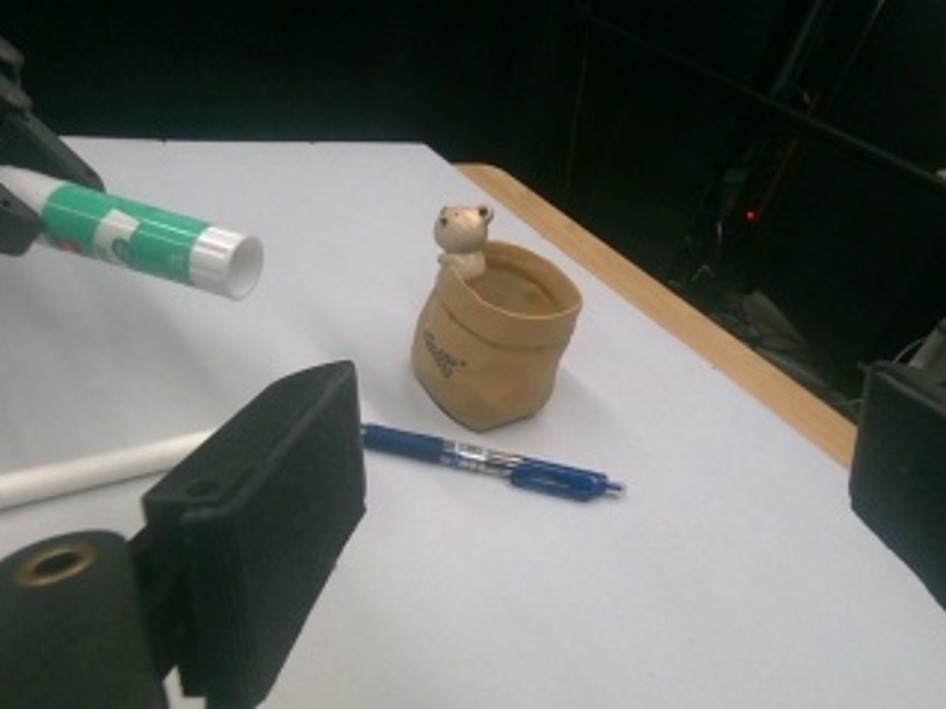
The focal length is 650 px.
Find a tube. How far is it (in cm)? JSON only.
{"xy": [134, 231], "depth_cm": 22.6}
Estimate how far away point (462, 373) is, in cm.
32.5
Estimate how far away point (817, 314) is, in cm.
190.7
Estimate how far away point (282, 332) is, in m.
0.364
